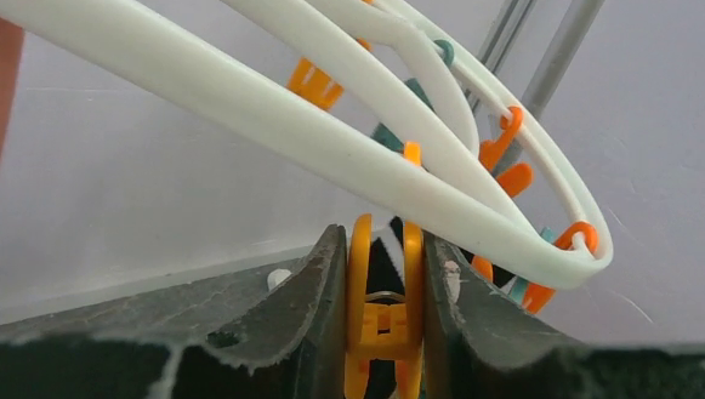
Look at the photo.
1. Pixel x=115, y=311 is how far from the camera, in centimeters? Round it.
approximately 58 centimeters
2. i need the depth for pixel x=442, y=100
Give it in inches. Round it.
approximately 7 inches
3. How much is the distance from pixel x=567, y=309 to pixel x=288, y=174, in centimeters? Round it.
approximately 42 centimeters
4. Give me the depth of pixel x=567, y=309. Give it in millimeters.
approximately 714 millimeters
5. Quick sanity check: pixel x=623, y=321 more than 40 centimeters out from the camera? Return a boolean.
true
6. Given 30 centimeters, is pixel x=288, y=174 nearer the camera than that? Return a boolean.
false
